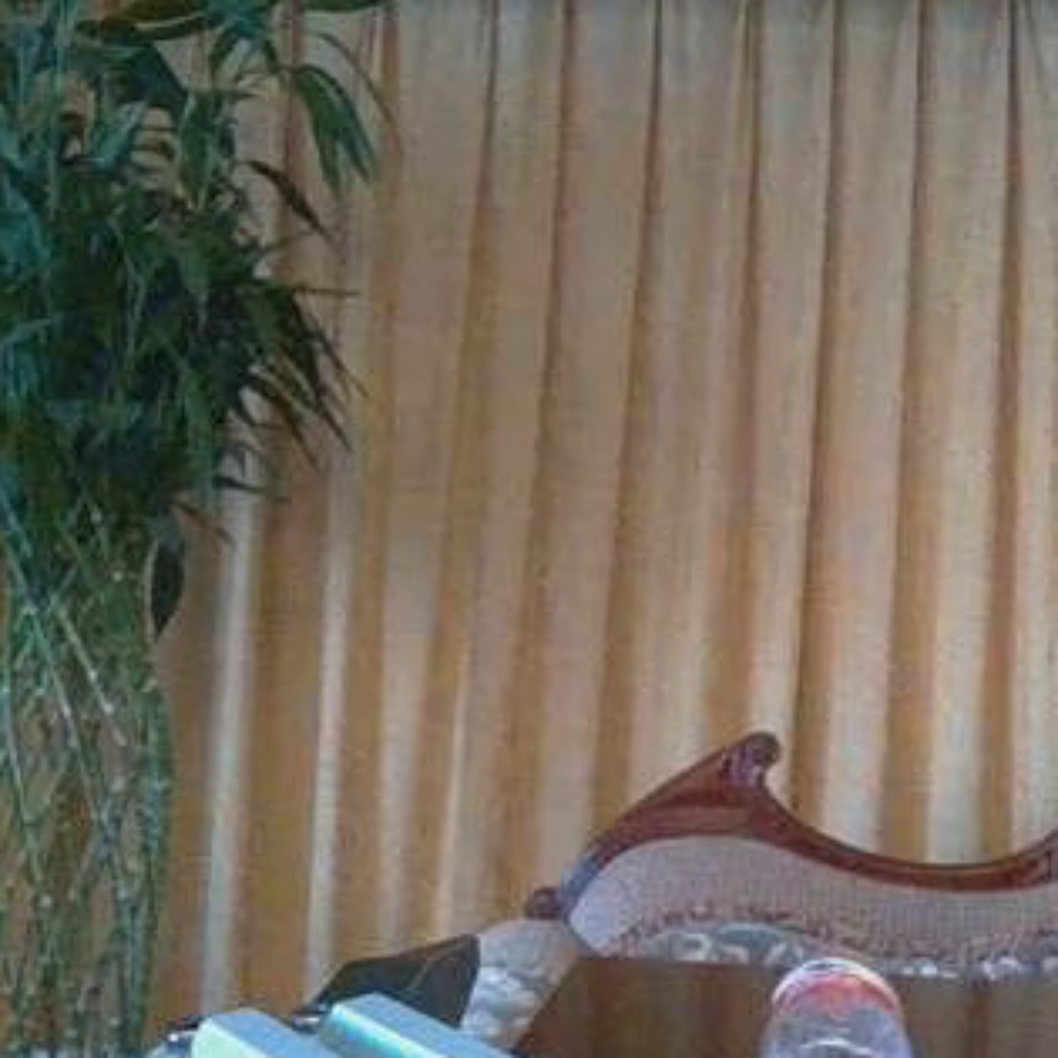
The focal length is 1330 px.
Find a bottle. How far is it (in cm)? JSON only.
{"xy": [831, 1016], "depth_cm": 56.0}
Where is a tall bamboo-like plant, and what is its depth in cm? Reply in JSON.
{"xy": [75, 310], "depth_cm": 181.0}
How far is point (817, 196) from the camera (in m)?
2.568
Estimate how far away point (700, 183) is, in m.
2.578
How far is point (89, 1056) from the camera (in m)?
1.966
